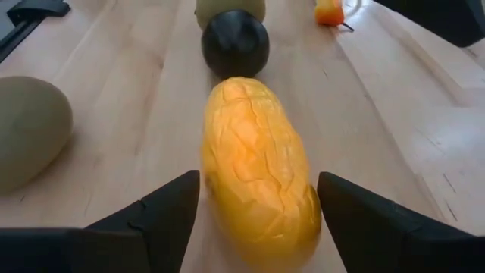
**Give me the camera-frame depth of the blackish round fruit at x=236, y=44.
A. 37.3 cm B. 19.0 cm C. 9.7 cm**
B

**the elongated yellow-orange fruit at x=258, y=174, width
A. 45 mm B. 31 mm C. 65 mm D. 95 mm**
A

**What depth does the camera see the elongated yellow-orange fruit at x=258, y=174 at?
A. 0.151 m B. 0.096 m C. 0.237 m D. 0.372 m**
B

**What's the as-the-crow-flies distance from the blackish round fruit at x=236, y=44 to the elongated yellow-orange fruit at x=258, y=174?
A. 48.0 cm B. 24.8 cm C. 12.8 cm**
C

